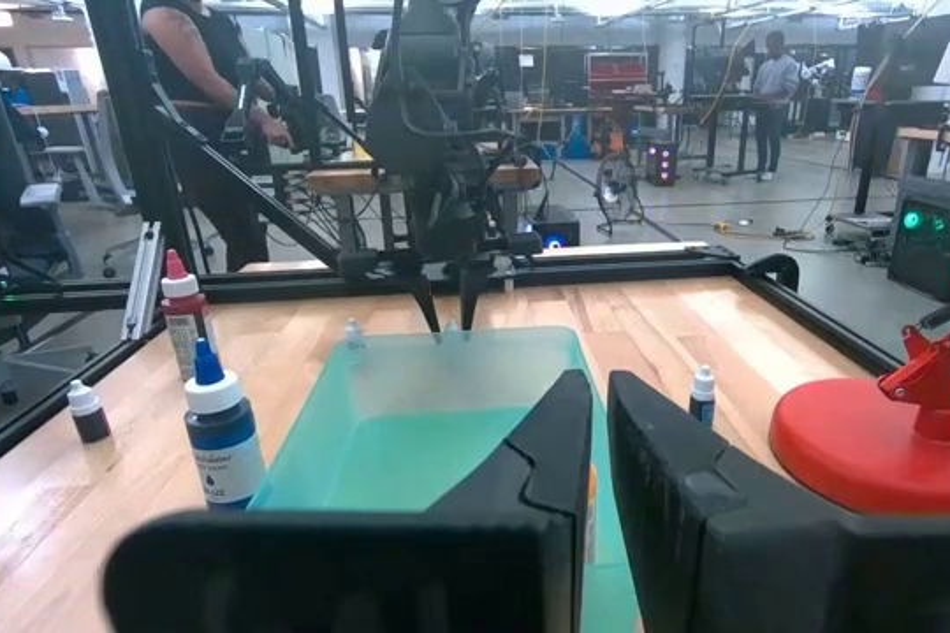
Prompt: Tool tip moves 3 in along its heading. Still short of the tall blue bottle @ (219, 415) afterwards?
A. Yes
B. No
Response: A.

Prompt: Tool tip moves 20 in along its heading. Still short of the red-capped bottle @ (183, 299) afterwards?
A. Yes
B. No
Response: B.

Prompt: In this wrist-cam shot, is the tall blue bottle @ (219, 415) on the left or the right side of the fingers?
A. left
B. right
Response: A.

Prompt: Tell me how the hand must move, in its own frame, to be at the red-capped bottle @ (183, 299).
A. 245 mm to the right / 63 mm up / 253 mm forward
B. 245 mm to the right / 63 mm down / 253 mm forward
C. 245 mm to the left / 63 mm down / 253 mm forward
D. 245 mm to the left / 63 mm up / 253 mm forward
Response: C.

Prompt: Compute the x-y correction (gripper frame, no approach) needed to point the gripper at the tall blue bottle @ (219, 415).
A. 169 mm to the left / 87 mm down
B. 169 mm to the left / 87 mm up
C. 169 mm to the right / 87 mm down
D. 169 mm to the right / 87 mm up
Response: A.

